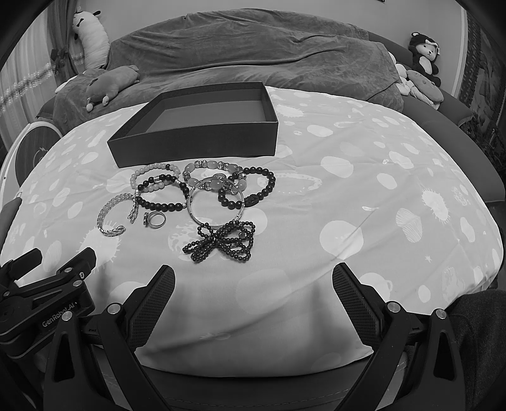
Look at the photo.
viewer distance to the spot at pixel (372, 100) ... 0.828 metres.
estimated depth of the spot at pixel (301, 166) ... 0.239 metres.
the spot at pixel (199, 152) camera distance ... 0.242 metres.
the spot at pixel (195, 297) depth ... 0.138 metres.
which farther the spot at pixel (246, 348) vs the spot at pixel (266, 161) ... The spot at pixel (266, 161).
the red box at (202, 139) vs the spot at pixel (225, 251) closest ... The spot at pixel (225, 251).
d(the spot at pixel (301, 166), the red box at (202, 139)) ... 0.129 metres.
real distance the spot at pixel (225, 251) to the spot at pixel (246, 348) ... 0.080 metres.
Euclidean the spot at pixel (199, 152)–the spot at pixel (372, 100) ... 1.095 metres.
